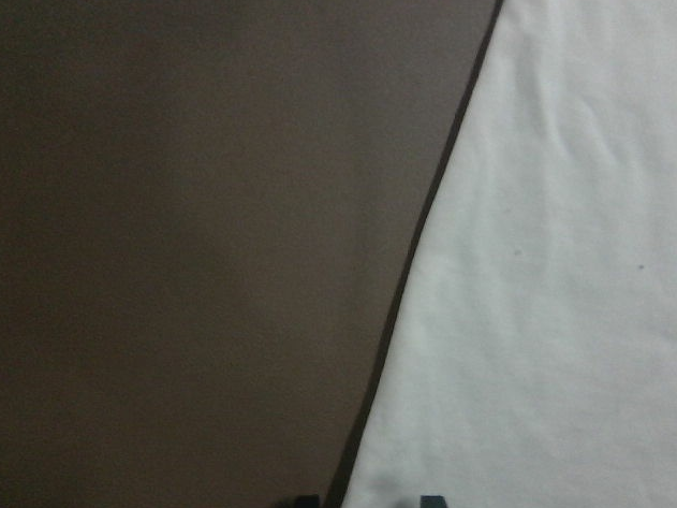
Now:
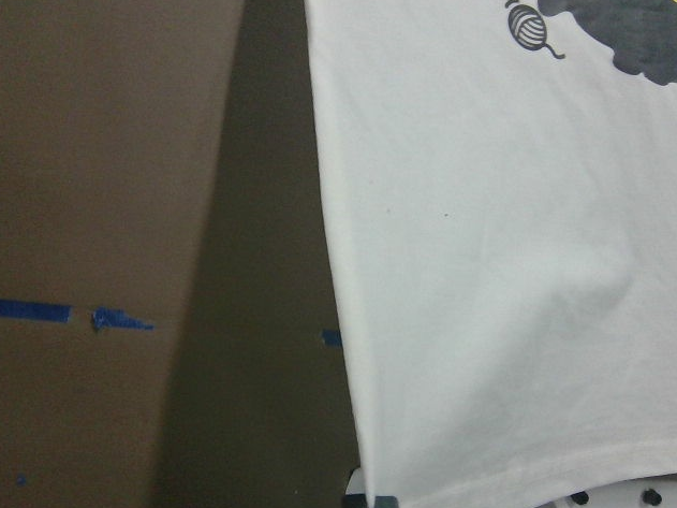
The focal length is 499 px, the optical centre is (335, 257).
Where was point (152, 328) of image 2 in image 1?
out of view
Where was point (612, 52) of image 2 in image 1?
out of view
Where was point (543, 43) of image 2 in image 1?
out of view
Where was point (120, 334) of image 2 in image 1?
out of view
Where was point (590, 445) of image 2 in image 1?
out of view
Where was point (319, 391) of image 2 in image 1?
out of view
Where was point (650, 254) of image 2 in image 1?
out of view
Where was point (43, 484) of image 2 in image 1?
out of view
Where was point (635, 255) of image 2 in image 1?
out of view
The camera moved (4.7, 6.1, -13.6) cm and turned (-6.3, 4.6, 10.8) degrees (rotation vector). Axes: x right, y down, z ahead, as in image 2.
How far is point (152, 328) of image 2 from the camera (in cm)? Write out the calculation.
In image 1: out of view, so can't triangulate
Depth ≈ 28.8 cm
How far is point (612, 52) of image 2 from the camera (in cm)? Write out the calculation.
In image 1: out of view, so can't triangulate
Depth ≈ 33.3 cm
